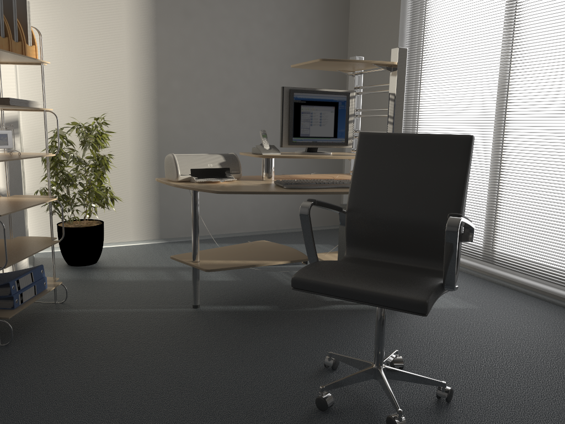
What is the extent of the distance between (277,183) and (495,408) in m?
1.51

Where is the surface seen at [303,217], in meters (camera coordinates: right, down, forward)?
(0.08, 0.02, 1.86)

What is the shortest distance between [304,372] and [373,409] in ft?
1.22

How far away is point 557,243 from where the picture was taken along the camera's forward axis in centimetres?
314

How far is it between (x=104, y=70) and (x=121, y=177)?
2.93ft

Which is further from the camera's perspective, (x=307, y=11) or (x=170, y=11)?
(x=307, y=11)

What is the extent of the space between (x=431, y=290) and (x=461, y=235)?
0.45 metres

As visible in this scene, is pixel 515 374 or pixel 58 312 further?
pixel 58 312

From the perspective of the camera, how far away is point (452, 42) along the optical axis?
4.00m

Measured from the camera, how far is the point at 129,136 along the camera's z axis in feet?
13.8

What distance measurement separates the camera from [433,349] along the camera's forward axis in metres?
2.40

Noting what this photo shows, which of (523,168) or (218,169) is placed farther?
(523,168)

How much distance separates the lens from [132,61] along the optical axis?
412cm

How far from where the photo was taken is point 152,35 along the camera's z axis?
4.15 m

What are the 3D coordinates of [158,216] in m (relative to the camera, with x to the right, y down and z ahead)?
(-1.12, 0.04, 4.43)

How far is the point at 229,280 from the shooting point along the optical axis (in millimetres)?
3402

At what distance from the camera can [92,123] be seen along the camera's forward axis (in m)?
3.63

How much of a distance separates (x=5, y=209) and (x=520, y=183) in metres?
3.25

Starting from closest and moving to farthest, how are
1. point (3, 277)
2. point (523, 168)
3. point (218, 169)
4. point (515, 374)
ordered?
1. point (515, 374)
2. point (3, 277)
3. point (218, 169)
4. point (523, 168)

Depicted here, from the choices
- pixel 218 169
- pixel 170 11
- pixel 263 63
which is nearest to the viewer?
pixel 218 169

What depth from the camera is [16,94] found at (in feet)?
10.2

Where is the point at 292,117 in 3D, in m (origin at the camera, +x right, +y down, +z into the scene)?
(0.06, -0.60, 3.08)

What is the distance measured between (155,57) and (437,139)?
9.72 feet
